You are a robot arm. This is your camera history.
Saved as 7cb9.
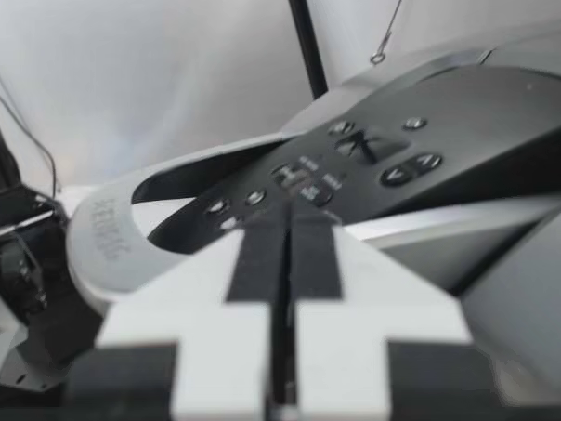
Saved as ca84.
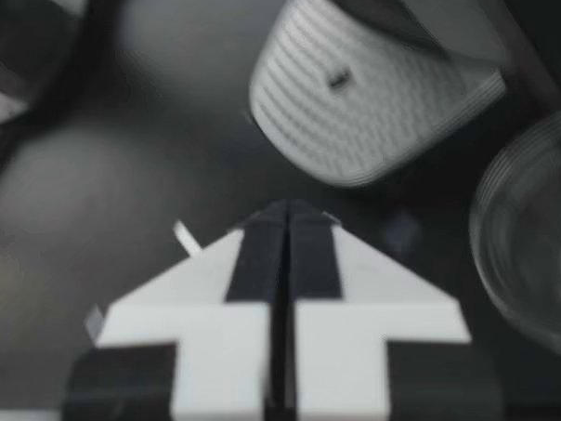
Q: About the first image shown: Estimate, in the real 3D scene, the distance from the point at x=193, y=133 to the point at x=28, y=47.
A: 10.0 inches.
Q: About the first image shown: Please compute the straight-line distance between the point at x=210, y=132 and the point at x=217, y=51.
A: 4.7 inches.
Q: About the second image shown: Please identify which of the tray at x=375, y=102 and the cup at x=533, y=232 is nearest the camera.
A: The cup.
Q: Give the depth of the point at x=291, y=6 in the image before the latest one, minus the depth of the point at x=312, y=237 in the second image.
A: 25.4 inches.
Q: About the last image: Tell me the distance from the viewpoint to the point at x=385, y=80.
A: 13.2 inches.
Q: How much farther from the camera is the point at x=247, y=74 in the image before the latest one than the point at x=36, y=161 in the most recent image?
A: 6.7 inches.
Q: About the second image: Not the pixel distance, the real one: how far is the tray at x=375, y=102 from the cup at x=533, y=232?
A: 4.7 inches.
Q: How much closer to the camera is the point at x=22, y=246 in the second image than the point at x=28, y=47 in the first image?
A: 9.4 inches.
